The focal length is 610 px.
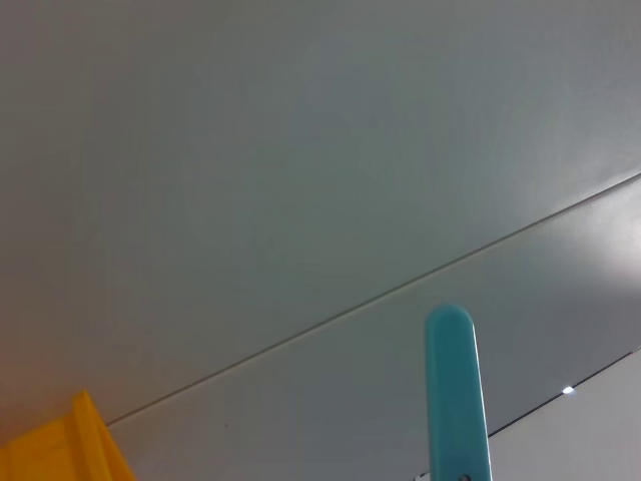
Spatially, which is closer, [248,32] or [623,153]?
[248,32]

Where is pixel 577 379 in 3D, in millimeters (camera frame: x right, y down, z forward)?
(388, 201, 907)

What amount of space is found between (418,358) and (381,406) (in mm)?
77

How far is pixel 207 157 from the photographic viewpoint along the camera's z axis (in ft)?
1.331

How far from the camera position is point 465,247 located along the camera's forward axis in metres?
0.592

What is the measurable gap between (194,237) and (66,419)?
0.156 meters

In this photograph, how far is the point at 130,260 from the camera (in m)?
0.424

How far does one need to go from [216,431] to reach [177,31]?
1.242 feet

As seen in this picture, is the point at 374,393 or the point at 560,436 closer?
the point at 374,393

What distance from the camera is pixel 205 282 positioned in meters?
0.466

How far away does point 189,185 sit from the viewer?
1.350 ft

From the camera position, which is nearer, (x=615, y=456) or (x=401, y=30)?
(x=401, y=30)

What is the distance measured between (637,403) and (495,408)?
9.74 inches

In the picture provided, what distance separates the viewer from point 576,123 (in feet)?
1.856

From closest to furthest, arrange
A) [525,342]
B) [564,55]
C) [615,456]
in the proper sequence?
[564,55]
[525,342]
[615,456]

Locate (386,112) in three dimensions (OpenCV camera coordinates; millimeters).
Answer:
(53, -96, 452)

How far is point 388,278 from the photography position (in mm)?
562

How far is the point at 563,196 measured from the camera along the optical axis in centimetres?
62.5

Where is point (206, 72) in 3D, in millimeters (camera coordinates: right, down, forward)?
(-65, -104, 373)

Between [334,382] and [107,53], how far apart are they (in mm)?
400

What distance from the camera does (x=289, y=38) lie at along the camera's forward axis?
38.4cm

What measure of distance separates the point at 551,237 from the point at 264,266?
34.0cm

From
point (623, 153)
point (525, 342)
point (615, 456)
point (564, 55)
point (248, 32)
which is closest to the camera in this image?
point (248, 32)
